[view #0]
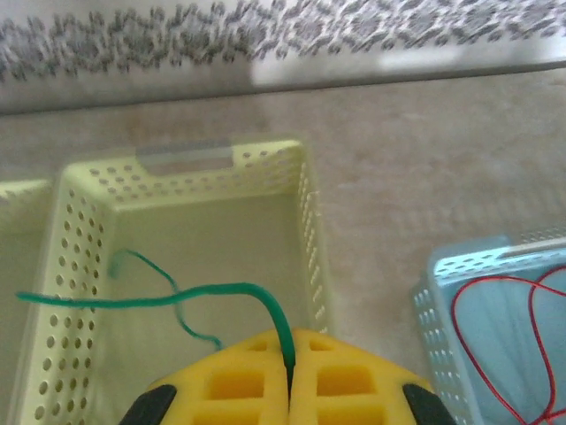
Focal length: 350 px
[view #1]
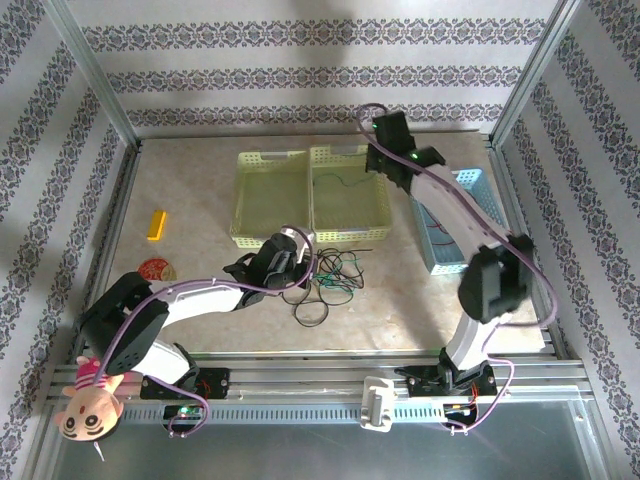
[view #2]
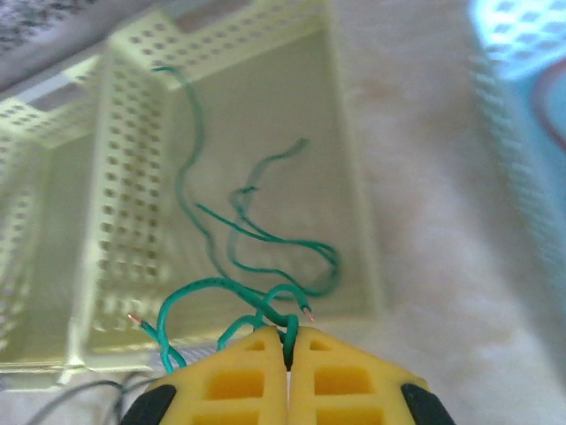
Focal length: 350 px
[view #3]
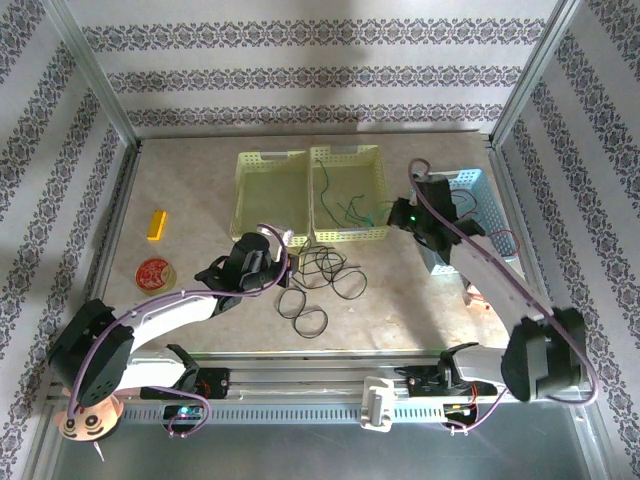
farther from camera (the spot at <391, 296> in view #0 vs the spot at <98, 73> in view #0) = spot at <98, 73> in view #0
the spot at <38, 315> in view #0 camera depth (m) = 0.241
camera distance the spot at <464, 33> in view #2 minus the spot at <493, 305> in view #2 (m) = 0.055
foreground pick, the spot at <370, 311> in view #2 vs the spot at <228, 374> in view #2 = spot at <228, 374> in view #2
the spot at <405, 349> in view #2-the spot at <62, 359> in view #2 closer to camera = spot at <405, 349> in view #2
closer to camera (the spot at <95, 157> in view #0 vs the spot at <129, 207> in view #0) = spot at <95, 157> in view #0
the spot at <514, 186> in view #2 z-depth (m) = 0.212
